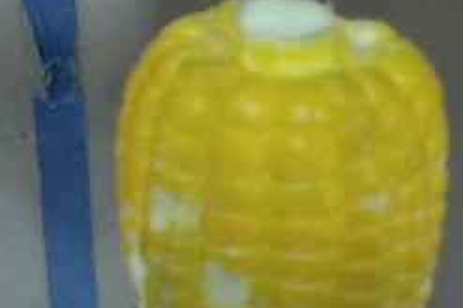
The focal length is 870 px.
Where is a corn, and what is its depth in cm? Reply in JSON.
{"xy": [283, 143], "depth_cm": 10.9}
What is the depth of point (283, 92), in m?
0.112
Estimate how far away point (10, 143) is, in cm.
17.1
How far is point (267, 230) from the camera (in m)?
0.111
